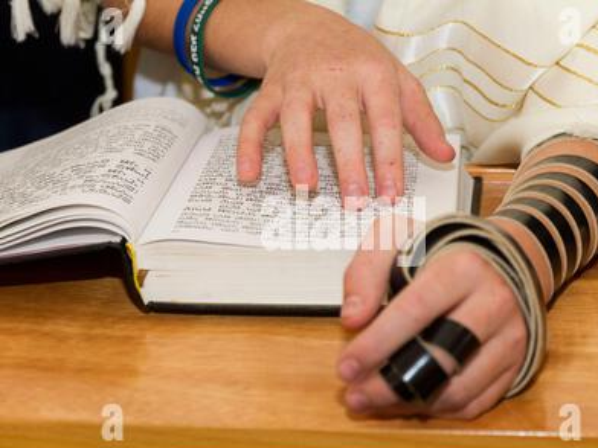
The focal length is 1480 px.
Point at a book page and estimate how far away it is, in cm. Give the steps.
Position in the image: (276, 201)
Opposite edges: (160, 204), (453, 195)
Apparent size = √((453 - 160)² + (204 - 195)²) = 293 px
Real size ≈ 15.5 cm
Depth = focal length × real size / apparent size = 1480 × 15.5 / 293 = 78.3 cm
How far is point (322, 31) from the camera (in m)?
0.865
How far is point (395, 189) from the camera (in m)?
0.771
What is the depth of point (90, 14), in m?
1.030
